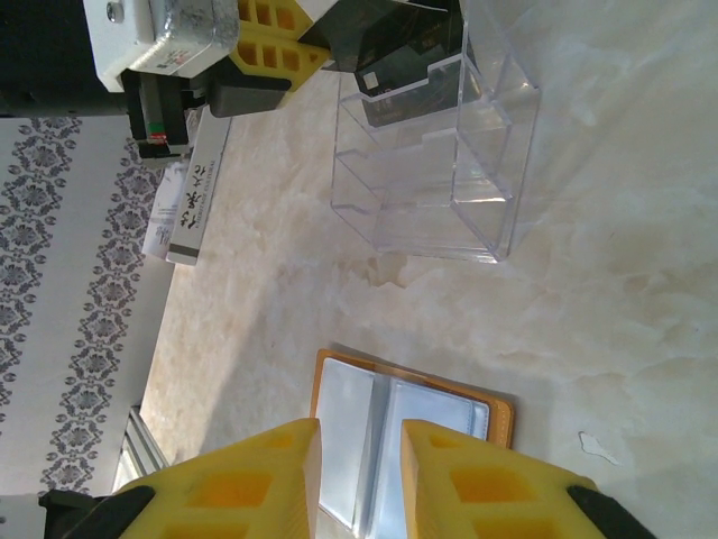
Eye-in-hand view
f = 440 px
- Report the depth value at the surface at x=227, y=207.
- 57.1 cm.
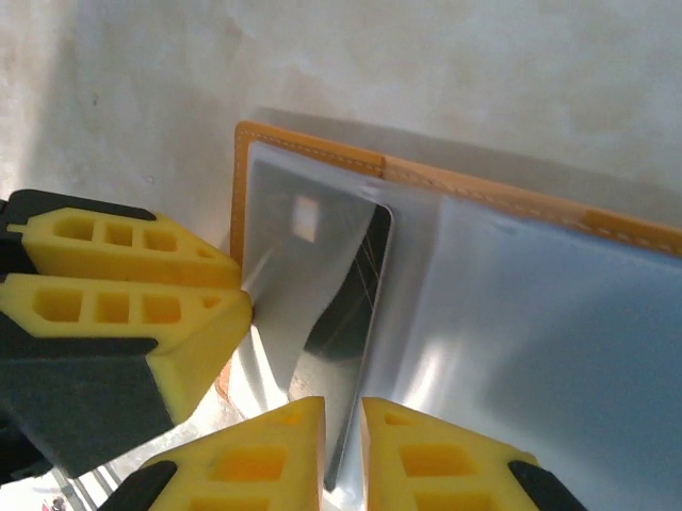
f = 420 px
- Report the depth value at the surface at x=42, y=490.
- 31.7 cm.
